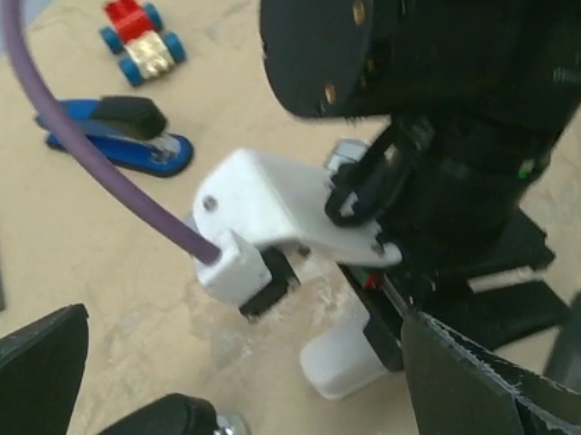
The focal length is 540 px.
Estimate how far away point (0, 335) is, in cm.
40.8
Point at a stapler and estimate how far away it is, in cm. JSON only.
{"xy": [124, 125], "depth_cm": 41.3}
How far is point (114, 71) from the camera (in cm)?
54.2
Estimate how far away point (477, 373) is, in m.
0.099
